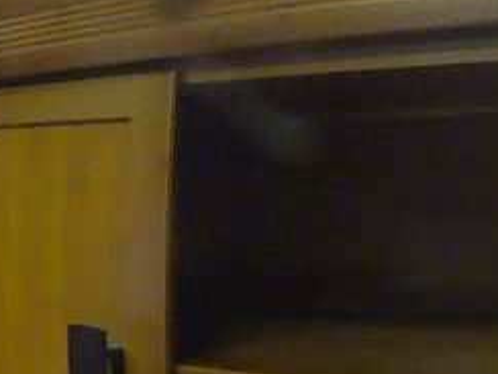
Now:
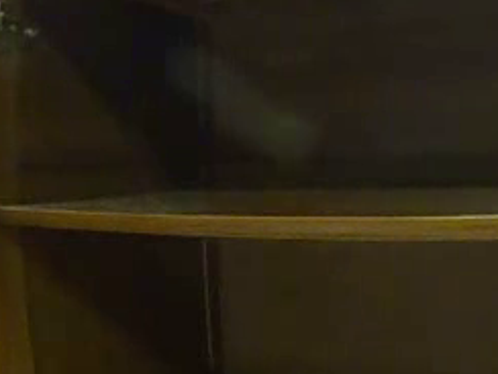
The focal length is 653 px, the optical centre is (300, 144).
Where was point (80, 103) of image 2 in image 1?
hidden
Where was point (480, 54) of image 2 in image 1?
[376, 196]
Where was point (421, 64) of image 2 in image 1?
[321, 203]
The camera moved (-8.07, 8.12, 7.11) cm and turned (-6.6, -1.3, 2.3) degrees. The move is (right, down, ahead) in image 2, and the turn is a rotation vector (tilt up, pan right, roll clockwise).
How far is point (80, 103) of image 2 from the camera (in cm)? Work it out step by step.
Same point in image 1: hidden, so can't triangulate
Depth ≈ 55.5 cm
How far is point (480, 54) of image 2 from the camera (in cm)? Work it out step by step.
Same point in image 1: (376, 196)
Lens distortion: too large to triangulate
Depth ≈ 62.4 cm
